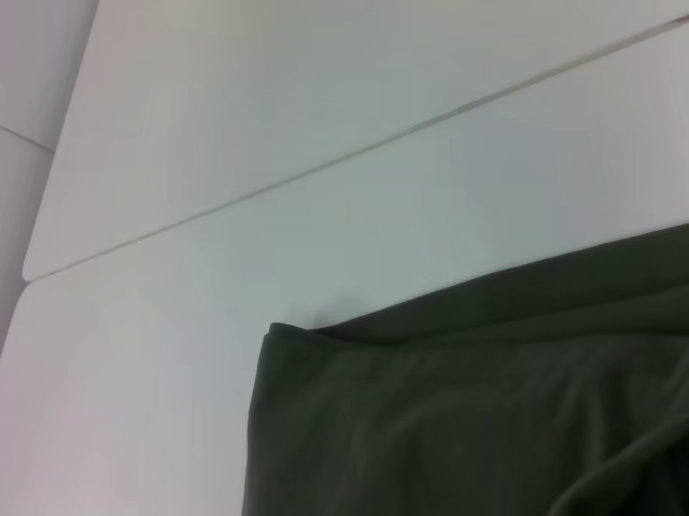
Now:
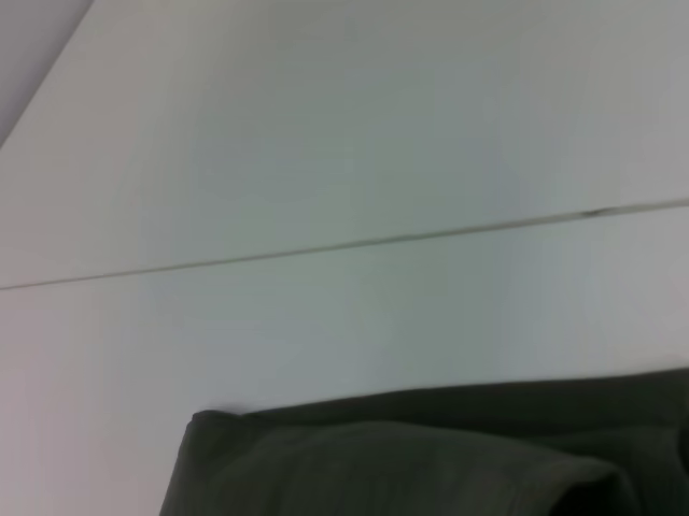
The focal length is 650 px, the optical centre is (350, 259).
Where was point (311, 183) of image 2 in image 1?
[367, 74]
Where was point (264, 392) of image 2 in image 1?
[363, 295]
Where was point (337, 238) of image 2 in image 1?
[405, 124]
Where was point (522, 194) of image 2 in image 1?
[603, 21]
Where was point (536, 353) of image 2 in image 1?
[650, 189]
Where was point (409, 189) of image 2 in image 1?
[473, 52]
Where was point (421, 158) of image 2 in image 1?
[480, 14]
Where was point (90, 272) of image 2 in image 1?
[174, 219]
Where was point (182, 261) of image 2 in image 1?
[256, 187]
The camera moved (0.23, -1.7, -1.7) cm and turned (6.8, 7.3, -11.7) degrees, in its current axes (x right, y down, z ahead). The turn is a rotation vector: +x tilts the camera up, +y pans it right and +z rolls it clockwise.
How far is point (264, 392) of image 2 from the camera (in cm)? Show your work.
Match in image 1: (363, 295)
Lens distortion: small
With the camera's turn undone = (363, 295) rotated by (-6.8, -7.3, 11.7) degrees = (264, 367)
Shift in y = 367 - 392 = -25 px
Pixels from centre = 367 - 259 = 108 px
Depth = (focal length * move down - pixels from centre * move ahead) / shift = (650 * (-1.7) - 108 * (-1.7)) / (-25) = (-1105 - (-183.6)) / (-25) = -921.4 / (-25) = 36.9 cm
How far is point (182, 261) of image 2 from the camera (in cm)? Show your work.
Match in image 1: (256, 187)
Lens distortion: small
With the camera's turn undone = (256, 187) rotated by (-6.8, -7.3, 11.7) degrees = (180, 237)
Shift in y = 237 - 261 = -24 px
Pixels from centre = 237 - 259 = -22 px
Depth = (focal length * move down - pixels from centre * move ahead) / shift = (650 * (-1.7) - (-22) * (-1.7)) / (-24) = (-1105 - 37.4) / (-24) = -1142.4 / (-24) = 47.6 cm
